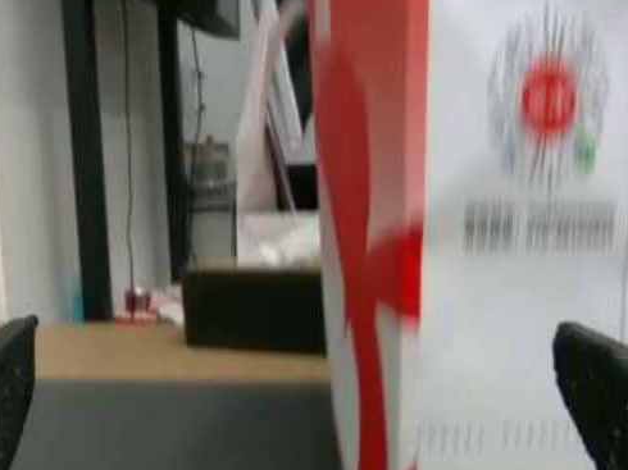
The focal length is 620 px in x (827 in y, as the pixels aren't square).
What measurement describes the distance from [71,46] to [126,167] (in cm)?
29.6

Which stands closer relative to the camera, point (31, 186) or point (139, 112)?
point (31, 186)

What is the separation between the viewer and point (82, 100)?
991 millimetres

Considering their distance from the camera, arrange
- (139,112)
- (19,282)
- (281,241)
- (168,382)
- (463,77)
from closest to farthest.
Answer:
(463,77) → (168,382) → (281,241) → (19,282) → (139,112)

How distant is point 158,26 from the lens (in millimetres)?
1447

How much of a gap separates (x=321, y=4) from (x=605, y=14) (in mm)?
137

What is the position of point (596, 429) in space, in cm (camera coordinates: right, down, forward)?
(4.9, 2.6, 11.3)

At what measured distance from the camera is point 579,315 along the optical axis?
241 mm

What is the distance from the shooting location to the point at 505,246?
0.237 m

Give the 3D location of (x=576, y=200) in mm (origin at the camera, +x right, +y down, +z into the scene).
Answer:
(93, -8, 239)

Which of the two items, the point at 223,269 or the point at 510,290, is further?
the point at 223,269

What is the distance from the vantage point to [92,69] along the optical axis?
1001mm

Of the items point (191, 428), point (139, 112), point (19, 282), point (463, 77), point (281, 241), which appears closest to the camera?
point (463, 77)

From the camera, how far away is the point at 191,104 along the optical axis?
2.027 metres

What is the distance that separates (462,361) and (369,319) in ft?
0.170

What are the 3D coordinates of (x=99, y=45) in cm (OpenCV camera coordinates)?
(-39.1, -25.6, 111.8)

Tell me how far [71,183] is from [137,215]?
220mm

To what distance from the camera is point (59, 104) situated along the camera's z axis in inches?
42.00

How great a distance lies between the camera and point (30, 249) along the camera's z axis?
974 millimetres

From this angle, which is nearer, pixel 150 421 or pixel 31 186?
pixel 150 421

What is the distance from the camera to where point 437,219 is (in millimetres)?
234

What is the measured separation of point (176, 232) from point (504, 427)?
4.448 feet

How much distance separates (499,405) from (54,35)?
1007mm
